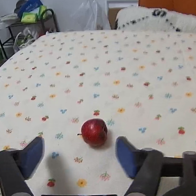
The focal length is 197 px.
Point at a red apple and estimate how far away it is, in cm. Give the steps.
Position in the image: (94, 131)
Opposite edges: (94, 118), (94, 147)
Size in pixels = 147 - 118 = 29 px
Real size: about 2.6 cm
Distance = focal length * real size / size in pixels = 197 * 2.6 / 29 = 17.7 cm
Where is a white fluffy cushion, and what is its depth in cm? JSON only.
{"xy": [178, 21], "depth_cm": 51.5}
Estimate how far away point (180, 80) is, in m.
0.22
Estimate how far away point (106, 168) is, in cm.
15.2
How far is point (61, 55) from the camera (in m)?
0.33
